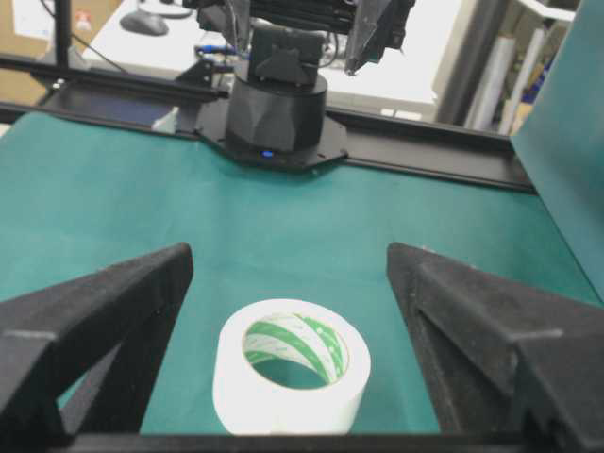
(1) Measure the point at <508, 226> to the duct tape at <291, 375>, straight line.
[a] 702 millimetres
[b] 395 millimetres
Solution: b
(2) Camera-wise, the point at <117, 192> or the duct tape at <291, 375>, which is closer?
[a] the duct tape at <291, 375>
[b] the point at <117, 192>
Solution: a
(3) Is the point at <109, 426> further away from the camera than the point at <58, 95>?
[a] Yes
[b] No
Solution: b
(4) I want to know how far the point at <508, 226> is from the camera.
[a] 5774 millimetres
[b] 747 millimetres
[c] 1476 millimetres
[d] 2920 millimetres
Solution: b
